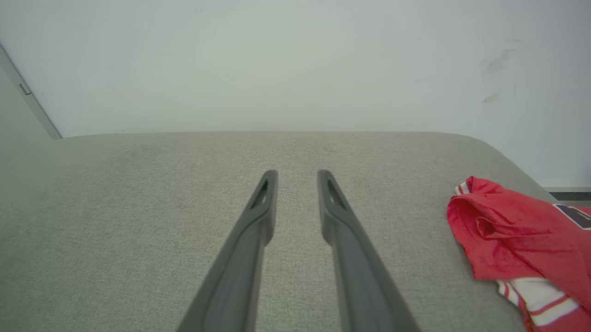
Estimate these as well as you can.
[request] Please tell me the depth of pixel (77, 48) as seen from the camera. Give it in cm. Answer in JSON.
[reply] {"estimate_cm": 62.7}
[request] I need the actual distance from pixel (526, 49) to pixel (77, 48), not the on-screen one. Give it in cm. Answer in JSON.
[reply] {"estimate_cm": 120.1}
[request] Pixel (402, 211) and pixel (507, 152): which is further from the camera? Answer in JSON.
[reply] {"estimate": "pixel (507, 152)"}
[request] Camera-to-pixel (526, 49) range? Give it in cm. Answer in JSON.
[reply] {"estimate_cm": 52.3}
